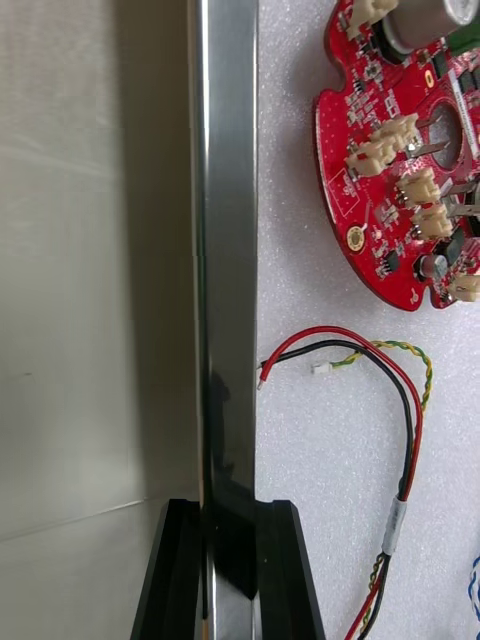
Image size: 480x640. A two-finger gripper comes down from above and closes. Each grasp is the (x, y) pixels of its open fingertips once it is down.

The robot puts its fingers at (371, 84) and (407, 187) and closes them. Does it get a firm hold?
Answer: No

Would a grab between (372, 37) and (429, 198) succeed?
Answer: No

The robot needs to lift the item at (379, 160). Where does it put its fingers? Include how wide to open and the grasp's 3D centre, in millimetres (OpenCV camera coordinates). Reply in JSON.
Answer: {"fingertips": [[344, 182], [417, 110]], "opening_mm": 39, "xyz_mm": [48, -55, 124]}

